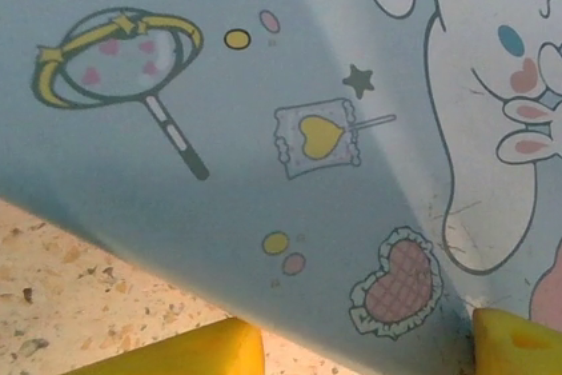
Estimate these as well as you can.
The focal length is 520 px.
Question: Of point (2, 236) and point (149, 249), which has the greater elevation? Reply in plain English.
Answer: It's point (149, 249).

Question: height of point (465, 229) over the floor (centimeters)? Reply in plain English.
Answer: It's 7.3 centimetres up.

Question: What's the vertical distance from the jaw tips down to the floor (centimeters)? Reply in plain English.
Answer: I'd estimate 6.4 centimetres.

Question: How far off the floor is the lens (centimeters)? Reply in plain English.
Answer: The camera is at 14.8 centimetres.

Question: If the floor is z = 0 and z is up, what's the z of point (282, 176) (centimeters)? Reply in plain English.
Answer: Its height is 7.0 centimetres.

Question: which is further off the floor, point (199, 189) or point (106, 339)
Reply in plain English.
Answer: It's point (199, 189).

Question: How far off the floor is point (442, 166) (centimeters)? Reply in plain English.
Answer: It's 7.3 centimetres up.

